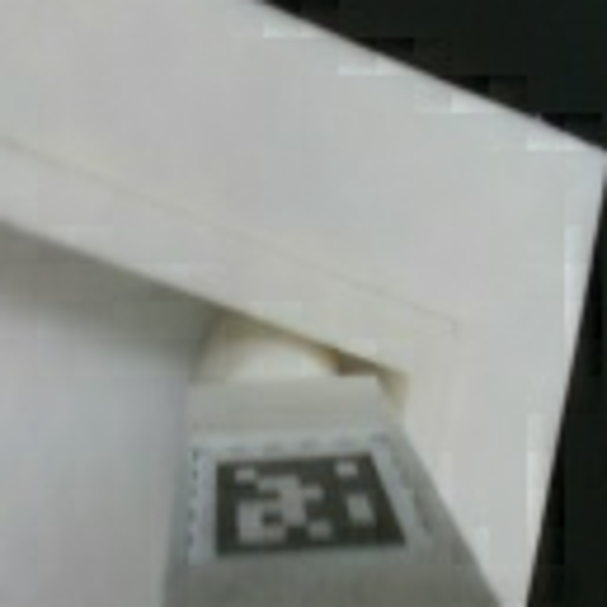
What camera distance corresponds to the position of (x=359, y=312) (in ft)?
0.40

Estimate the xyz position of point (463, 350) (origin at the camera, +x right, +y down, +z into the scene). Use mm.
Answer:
(27, 4, 125)

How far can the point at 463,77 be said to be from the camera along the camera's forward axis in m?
0.15

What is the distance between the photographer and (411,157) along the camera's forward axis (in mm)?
121

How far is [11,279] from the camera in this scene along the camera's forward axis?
14.2cm

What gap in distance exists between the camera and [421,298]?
0.12 m

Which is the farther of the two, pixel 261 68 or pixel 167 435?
pixel 167 435

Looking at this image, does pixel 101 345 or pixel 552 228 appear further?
pixel 101 345

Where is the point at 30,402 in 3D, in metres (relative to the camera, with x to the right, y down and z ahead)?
(-0.054, 0.011, 0.145)

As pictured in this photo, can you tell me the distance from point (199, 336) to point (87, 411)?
0.96 inches

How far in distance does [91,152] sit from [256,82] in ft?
0.09

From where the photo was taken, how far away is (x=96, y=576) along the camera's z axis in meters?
0.15

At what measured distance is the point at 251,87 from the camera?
117 millimetres

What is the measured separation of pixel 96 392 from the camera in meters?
0.15

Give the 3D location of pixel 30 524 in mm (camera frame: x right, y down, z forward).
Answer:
(-56, 25, 149)

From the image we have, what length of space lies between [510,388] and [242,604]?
71 millimetres

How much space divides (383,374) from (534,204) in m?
0.03

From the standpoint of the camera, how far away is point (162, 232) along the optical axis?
0.387 feet

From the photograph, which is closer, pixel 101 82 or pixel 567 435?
pixel 101 82

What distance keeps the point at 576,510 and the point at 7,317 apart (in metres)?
0.12
